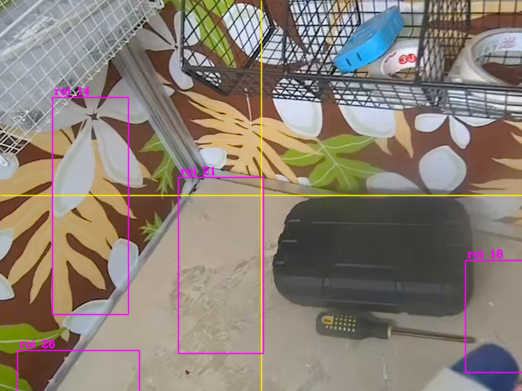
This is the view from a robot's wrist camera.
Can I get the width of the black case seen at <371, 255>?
14.2 centimeters

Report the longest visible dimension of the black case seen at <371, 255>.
24.2 centimeters

